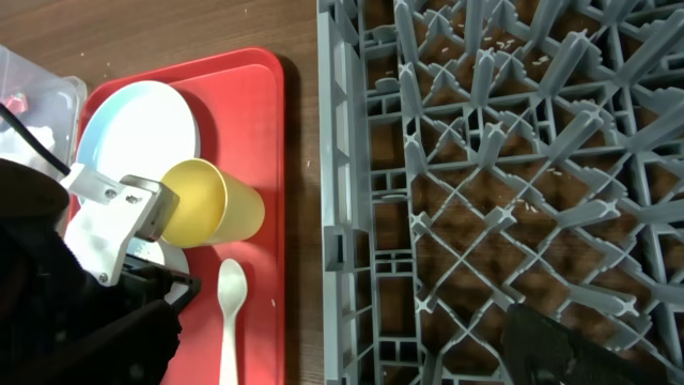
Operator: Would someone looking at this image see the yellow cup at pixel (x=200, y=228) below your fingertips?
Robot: no
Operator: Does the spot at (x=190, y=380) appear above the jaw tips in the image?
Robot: no
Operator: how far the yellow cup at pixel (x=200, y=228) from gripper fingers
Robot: about 26.4 centimetres
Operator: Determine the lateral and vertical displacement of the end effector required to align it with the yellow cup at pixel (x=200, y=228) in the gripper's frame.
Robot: left by 13.1 centimetres, then down by 9.5 centimetres
